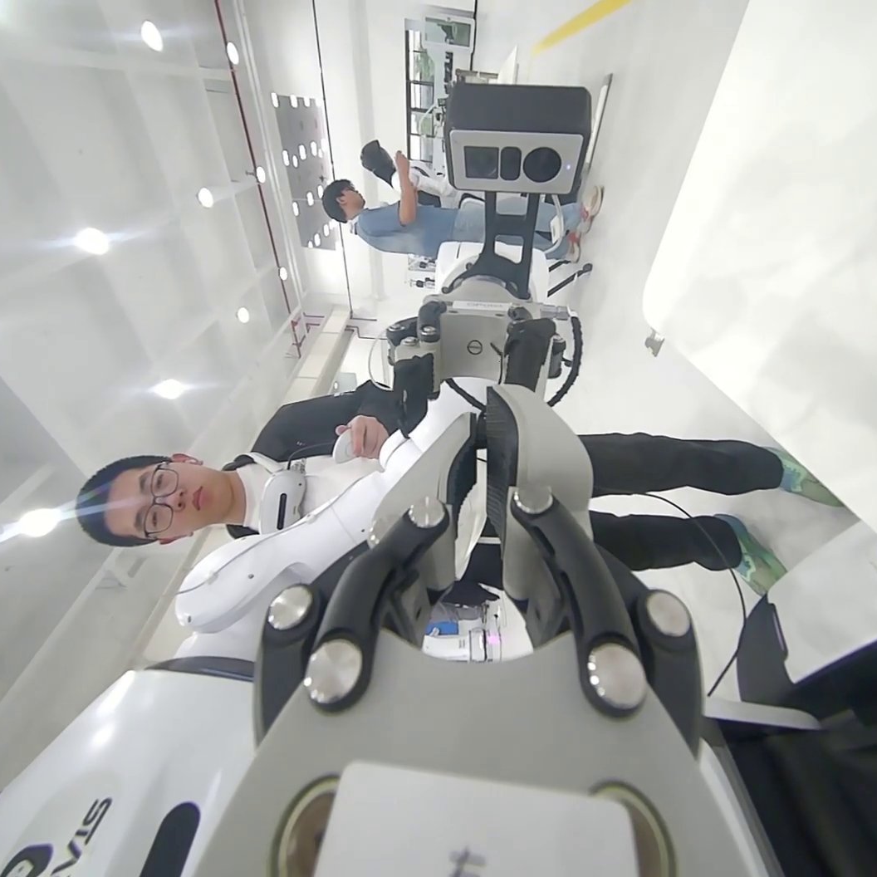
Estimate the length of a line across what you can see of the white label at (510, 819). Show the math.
Actual size ≈ 3.5 cm
Edges: (330, 819), (629, 819)
Size in pixels = 629 − 330 = 299 px
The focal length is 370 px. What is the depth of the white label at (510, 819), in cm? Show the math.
Distance from the camera = focal length × actual size / size in pixels = 370 × 3.5 / 299 = 4.3 cm
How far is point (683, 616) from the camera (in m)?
0.068
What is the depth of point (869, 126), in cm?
26.7
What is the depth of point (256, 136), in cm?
544.7
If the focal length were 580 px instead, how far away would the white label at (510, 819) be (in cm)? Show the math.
Distance from the camera = focal length × actual size / size in pixels = 580 × 3.5 / 299 = 6.8 cm
